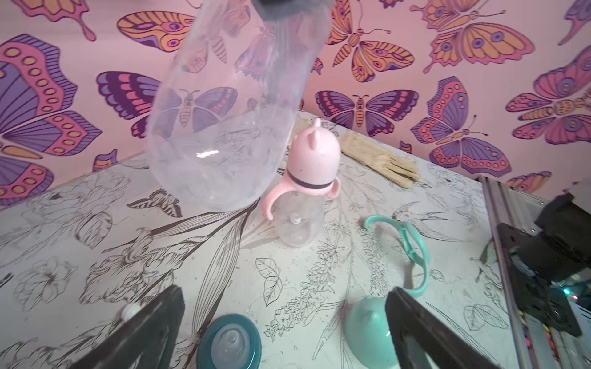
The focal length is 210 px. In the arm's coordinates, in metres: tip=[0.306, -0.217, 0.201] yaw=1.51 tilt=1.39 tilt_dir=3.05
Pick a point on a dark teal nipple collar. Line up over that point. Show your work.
Dark teal nipple collar: pixel (229, 343)
Spot straight below the gripper: below the image
Error right in the image ≈ -0.040 m
Error up in the image ≈ 0.030 m
Image right, in the arm's axes = (cos(yaw), sin(yaw)) = (cos(1.51), sin(1.51)) = (0.061, 0.998)
Image up, in the arm's axes = (-sin(yaw), cos(yaw)) = (-0.998, 0.061)
Move = error right · image right + error up · image up = -0.040 · (0.061, 0.998) + 0.030 · (-0.998, 0.061) = (-0.032, -0.038) m
Target = tip + move = (0.306, -0.217) + (-0.032, -0.038) = (0.274, -0.255) m
Distance to move = √((-0.032)² + (-0.038)²) = 0.050 m
Lined up before moving (within 0.02 m)? 0.050 ≥ 0.02, so no
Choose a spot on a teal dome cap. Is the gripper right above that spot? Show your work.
Teal dome cap: pixel (365, 331)
Spot straight below the gripper: below the image
Error right in the image ≈ 0.108 m
Error up in the image ≈ 0.042 m
Image right, in the arm's axes = (cos(yaw), sin(yaw)) = (cos(1.51), sin(1.51)) = (0.061, 0.998)
Image up, in the arm's axes = (-sin(yaw), cos(yaw)) = (-0.998, 0.061)
Move = error right · image right + error up · image up = 0.108 · (0.061, 0.998) + 0.042 · (-0.998, 0.061) = (-0.035, 0.110) m
Target = tip + move = (0.306, -0.217) + (-0.035, 0.110) = (0.271, -0.107) m
Distance to move = √((-0.035)² + 0.110²) = 0.115 m
Lined up (within 0.02 m)? 0.115 ≥ 0.02, so no
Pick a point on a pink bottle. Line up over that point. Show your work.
Pink bottle: pixel (307, 179)
Spot straight below the gripper: below the image
Error right in the image ≈ 0.033 m
Error up in the image ≈ 0.159 m
Image right, in the arm's axes = (cos(yaw), sin(yaw)) = (cos(1.51), sin(1.51)) = (0.061, 0.998)
Image up, in the arm's axes = (-sin(yaw), cos(yaw)) = (-0.998, 0.061)
Move = error right · image right + error up · image up = 0.033 · (0.061, 0.998) + 0.159 · (-0.998, 0.061) = (-0.157, 0.043) m
Target = tip + move = (0.306, -0.217) + (-0.157, 0.043) = (0.149, -0.174) m
Distance to move = √((-0.157)² + 0.043²) = 0.163 m
Lined up before moving (within 0.02 m)? 0.163 ≥ 0.02, so no
